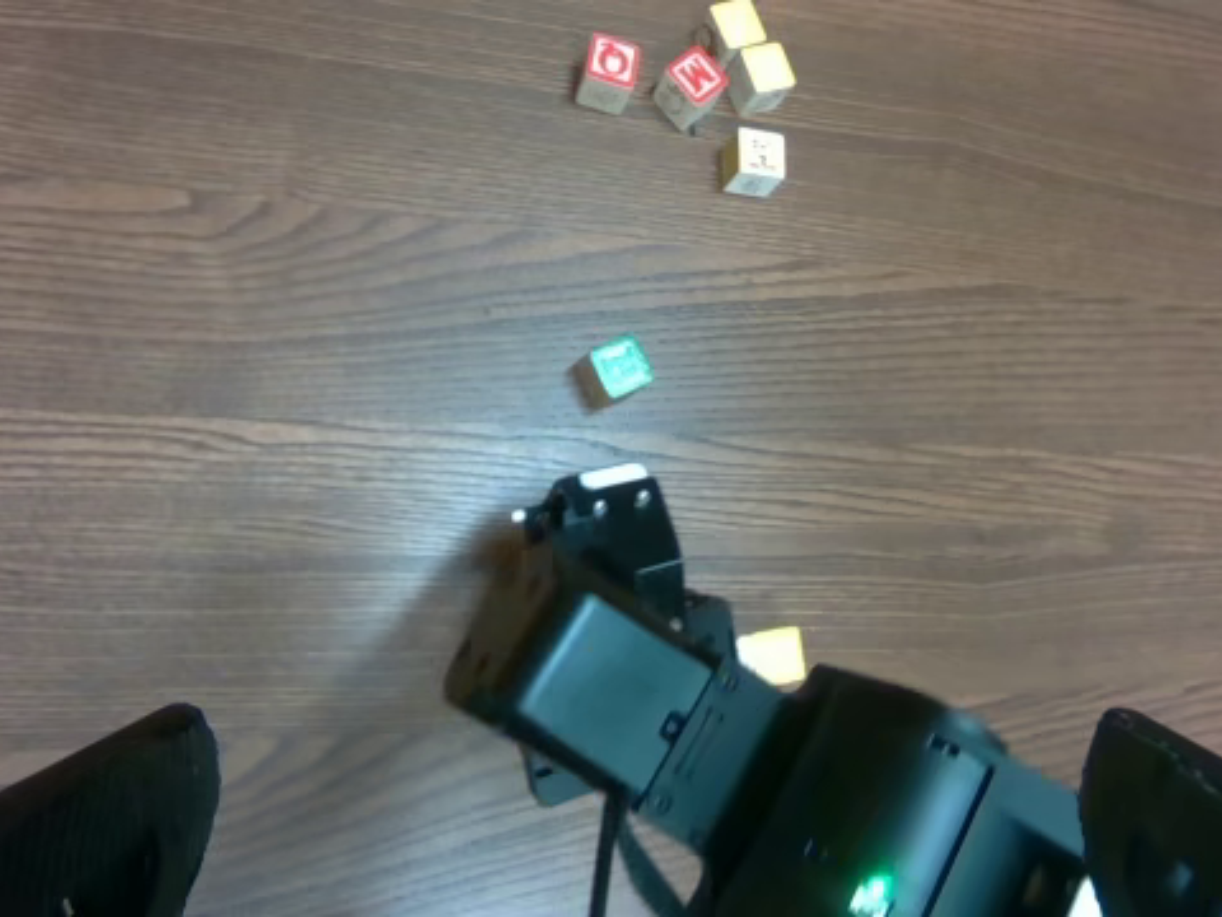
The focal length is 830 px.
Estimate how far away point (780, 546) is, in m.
0.508
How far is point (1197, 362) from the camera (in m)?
0.633
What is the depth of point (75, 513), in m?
0.399
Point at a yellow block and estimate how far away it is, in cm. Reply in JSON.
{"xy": [772, 648], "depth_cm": 46.5}
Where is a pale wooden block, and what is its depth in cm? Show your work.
Location: (754, 151)
Opposite edges: (753, 128), (753, 194)
Span in pixels = 194 − 128 = 66 px
Actual span ≈ 3.9 cm
Distance = focal length × actual span / span in pixels = 830 × 3.9 / 66 = 49.0 cm
